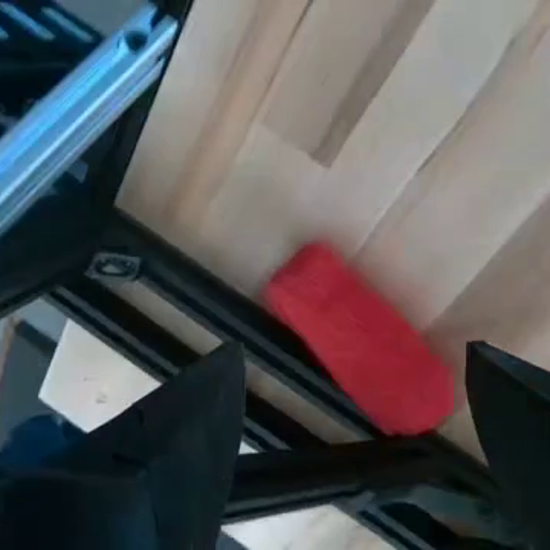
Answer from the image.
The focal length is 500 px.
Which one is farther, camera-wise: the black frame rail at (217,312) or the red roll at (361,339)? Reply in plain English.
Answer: The black frame rail, by depth.
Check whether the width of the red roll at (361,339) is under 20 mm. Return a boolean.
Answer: False
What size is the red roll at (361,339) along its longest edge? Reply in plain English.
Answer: It comes to about 111 mm.
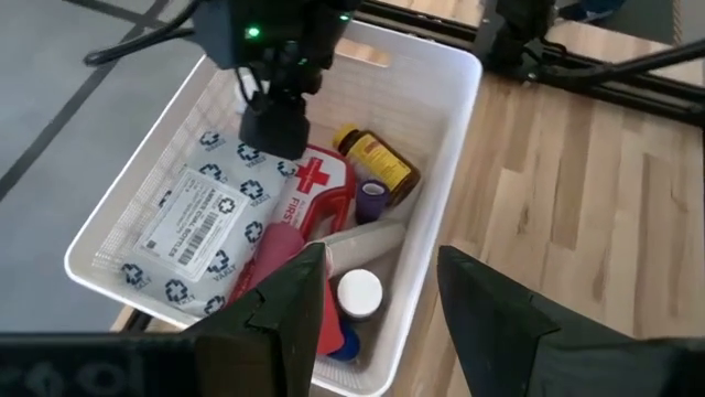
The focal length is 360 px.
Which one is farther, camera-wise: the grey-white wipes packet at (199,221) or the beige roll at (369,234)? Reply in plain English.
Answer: The beige roll, by depth.
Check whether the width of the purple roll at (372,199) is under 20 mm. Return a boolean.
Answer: False
